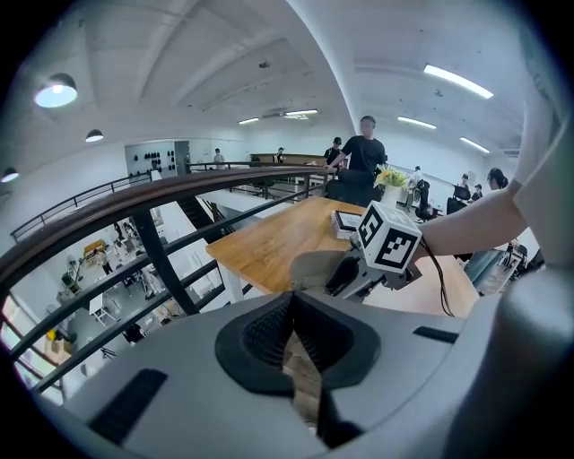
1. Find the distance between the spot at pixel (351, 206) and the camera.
1034 mm.
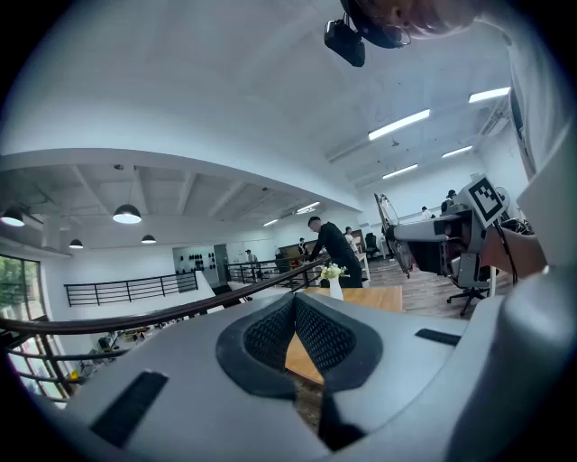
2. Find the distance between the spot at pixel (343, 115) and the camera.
2448 mm.
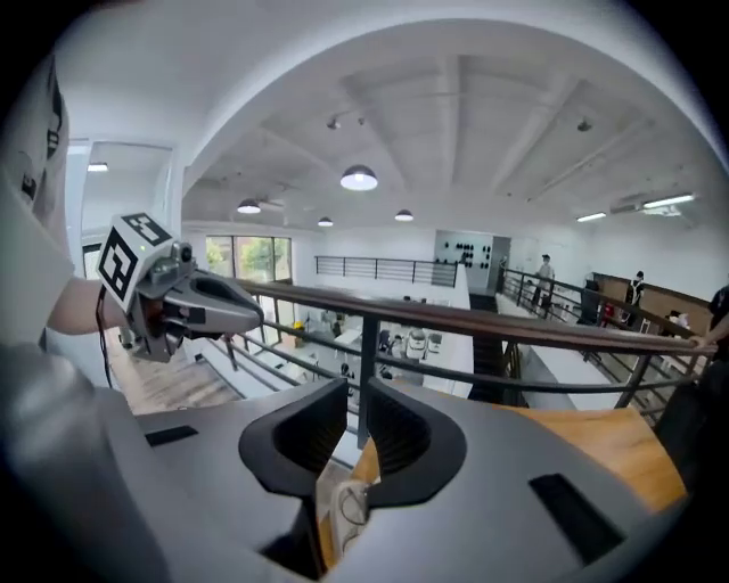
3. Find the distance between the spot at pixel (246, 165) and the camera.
3052 mm.
